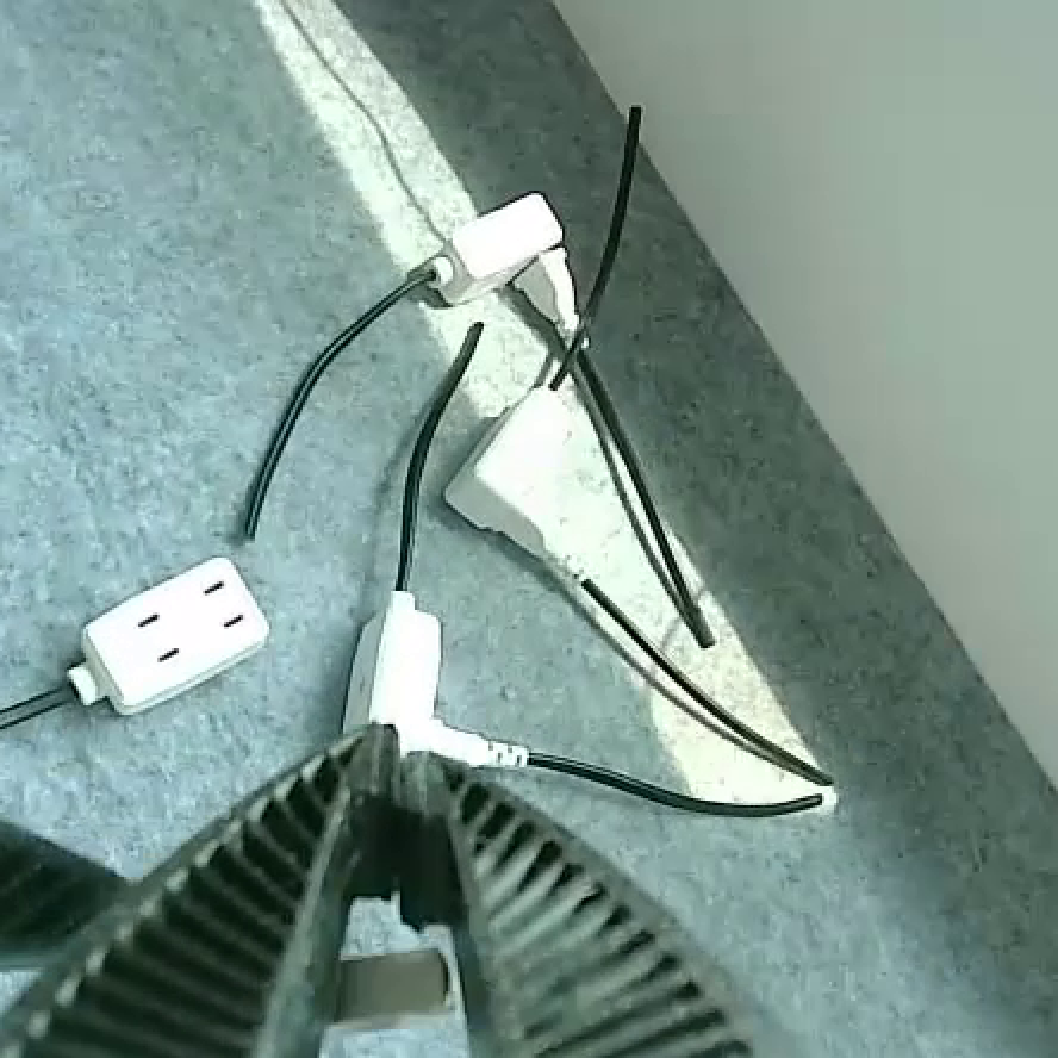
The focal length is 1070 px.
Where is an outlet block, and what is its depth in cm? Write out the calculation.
Pixel: (175, 630)
Endpoints: (88, 679), (252, 597)
Size in pixels = √((252 - 88)² + (679 - 597)²) = 183 px
Actual size ≈ 4.9 cm
Depth = focal length · actual size / size in pixels = 1070 · 4.9 / 183 = 28.7 cm
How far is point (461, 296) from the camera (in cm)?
36.4
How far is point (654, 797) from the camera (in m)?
0.348
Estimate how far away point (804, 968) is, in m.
0.355
